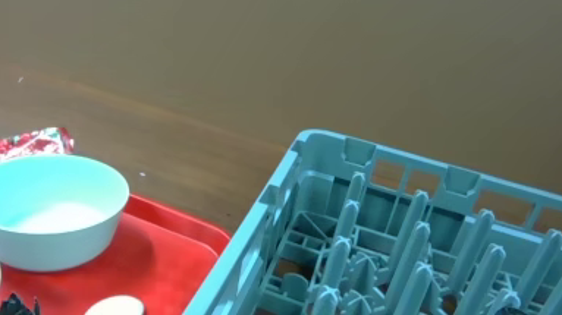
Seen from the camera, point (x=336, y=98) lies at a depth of 24.1 inches.
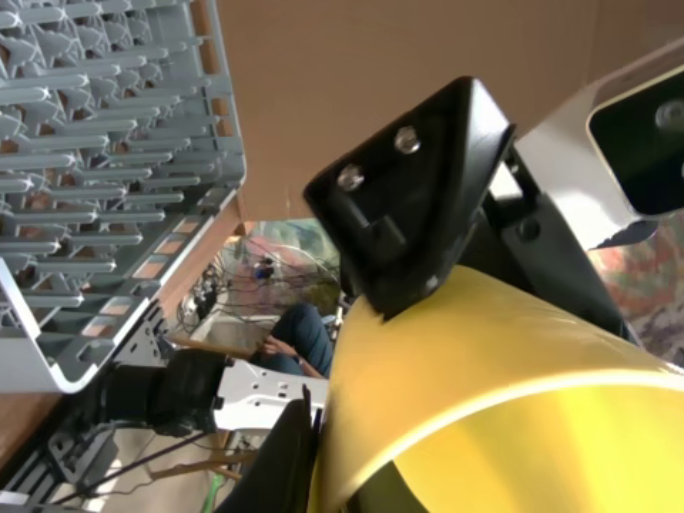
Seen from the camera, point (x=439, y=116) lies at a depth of 5.0 inches.
